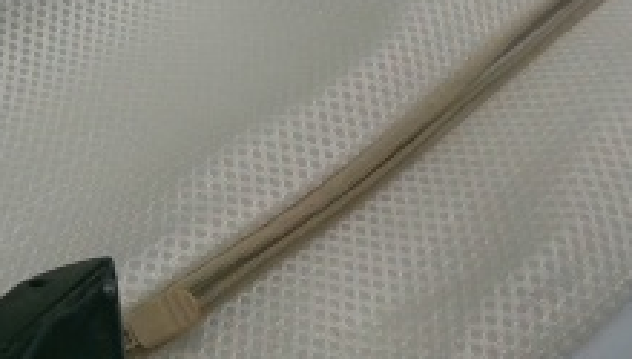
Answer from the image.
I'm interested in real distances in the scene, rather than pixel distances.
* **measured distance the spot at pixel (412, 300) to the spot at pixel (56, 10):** 169 millimeters
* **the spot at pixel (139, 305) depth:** 157 millimeters
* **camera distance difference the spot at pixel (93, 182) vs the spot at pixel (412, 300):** 41 millimeters
